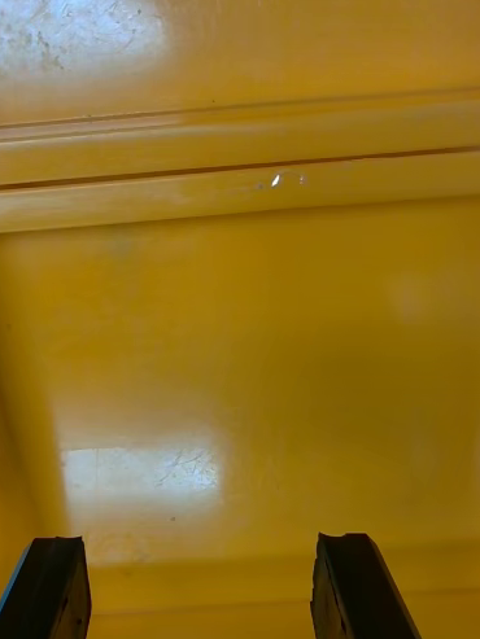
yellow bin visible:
Yep.
